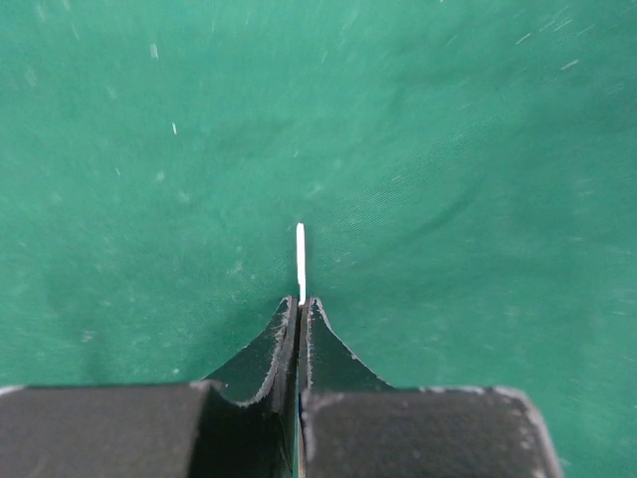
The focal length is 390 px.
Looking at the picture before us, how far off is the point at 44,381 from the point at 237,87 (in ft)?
0.439

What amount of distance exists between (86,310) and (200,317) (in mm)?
42

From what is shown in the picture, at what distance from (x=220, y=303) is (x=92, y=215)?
58mm

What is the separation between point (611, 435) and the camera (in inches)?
6.92

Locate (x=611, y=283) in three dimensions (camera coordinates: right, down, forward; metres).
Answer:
(0.132, 0.019, 0.177)

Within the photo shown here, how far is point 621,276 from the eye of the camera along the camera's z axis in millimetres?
178

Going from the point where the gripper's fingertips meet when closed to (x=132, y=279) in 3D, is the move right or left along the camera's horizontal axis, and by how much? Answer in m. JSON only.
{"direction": "left", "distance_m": 0.065}

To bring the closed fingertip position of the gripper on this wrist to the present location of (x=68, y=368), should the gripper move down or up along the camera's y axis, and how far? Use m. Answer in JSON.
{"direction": "down", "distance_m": 0.023}

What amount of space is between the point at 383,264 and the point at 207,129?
89 millimetres

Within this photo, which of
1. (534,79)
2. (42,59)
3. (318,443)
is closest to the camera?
(318,443)

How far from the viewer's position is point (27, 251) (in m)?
0.142

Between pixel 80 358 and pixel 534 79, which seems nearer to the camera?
pixel 80 358

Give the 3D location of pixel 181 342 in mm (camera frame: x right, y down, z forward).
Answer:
(-56, 39, 151)

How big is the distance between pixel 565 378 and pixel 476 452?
179 millimetres

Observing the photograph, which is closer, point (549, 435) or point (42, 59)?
point (42, 59)

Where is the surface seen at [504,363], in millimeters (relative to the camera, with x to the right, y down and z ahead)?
(79, 54, 171)

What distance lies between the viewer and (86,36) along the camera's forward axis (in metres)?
0.145

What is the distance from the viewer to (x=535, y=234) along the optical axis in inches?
6.77

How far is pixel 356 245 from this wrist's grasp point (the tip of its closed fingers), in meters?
0.034

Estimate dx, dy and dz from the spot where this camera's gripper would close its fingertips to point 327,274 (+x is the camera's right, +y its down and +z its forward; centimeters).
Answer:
(0.9, -1.1, 1.0)

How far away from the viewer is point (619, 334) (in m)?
0.177

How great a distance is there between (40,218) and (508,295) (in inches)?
7.55

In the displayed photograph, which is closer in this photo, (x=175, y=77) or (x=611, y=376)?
(x=175, y=77)

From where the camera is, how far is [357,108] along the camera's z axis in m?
0.159

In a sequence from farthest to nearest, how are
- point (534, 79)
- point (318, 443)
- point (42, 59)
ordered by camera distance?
1. point (534, 79)
2. point (42, 59)
3. point (318, 443)

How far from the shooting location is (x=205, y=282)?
0.498ft

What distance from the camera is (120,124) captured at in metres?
0.147
